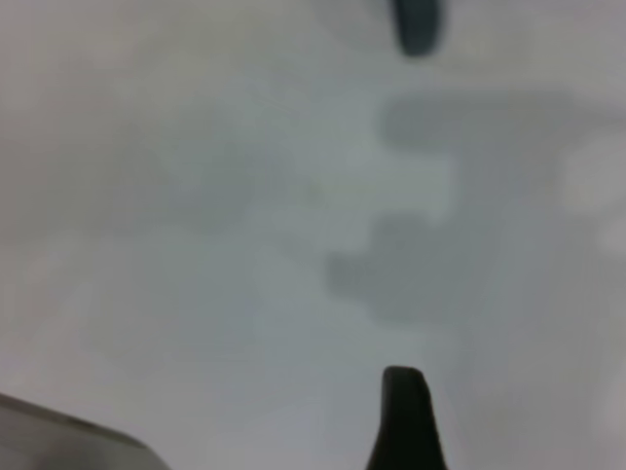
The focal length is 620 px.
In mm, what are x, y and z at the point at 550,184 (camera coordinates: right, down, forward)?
(118, -25, 316)

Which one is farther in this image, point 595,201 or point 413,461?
point 595,201

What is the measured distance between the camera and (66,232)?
13.38 inches

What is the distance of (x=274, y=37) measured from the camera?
0.320m

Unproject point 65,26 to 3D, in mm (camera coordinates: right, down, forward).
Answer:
(-129, -109, 328)

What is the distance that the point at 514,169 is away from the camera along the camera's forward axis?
0.317 metres

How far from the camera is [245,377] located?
1.116ft

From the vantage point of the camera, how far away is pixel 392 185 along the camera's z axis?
323mm

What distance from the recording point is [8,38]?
331mm

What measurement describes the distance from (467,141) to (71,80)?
0.208 meters

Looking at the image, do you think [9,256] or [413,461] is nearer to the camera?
[413,461]

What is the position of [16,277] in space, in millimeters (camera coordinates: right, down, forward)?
(-163, 23, 345)

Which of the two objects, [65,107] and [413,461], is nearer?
[413,461]

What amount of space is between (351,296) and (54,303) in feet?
0.534

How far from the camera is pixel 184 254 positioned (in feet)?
1.101

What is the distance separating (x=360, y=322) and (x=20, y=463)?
210 millimetres

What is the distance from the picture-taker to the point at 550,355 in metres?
0.325

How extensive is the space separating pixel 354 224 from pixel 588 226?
11.6 centimetres

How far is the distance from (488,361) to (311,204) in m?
0.123

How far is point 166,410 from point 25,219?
0.130 metres

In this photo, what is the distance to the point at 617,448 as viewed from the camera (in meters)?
0.328
